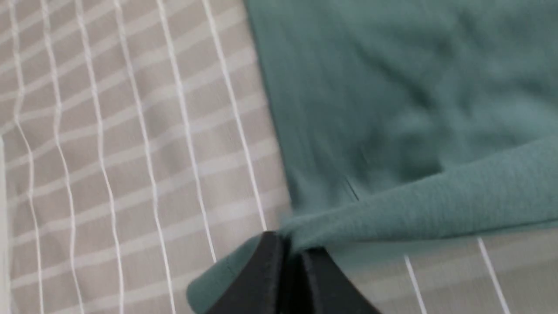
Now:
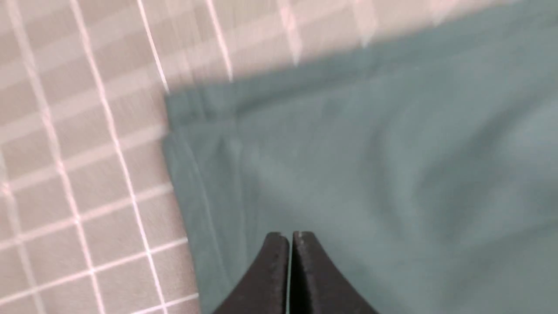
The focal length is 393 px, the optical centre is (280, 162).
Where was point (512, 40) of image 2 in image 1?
out of view
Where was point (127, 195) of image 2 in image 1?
out of view
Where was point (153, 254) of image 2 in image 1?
[217, 32]
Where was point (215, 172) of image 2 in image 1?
out of view
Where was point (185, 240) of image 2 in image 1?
[242, 16]
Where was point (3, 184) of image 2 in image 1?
out of view
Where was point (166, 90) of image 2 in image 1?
out of view
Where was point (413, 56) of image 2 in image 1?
out of view
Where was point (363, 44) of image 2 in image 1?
out of view
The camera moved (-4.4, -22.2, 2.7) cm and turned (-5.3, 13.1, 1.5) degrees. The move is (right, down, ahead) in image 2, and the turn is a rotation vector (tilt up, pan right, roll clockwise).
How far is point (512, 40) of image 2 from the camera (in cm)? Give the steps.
In image 1: out of view, so can't triangulate
Depth ≈ 25.8 cm
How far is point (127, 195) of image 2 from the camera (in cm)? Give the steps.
In image 1: out of view, so can't triangulate
Depth ≈ 30.7 cm
